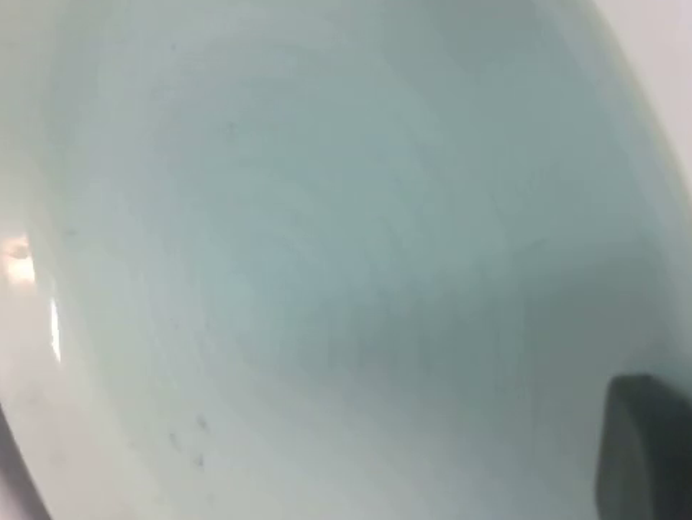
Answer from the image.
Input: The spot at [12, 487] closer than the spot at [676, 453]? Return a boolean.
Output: False
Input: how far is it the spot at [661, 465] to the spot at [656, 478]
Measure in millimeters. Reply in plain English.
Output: The direct distance between the spot at [661, 465] and the spot at [656, 478] works out to 3 millimetres.
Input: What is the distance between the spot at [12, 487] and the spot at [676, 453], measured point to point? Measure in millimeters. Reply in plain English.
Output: Taking depth into account, the spot at [12, 487] and the spot at [676, 453] are 407 millimetres apart.
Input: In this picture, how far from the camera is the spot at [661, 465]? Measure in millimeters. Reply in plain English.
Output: Looking through the camera, the spot at [661, 465] is about 85 millimetres away.
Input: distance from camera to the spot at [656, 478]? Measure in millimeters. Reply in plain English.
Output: The spot at [656, 478] has a depth from the camera of 82 millimetres.
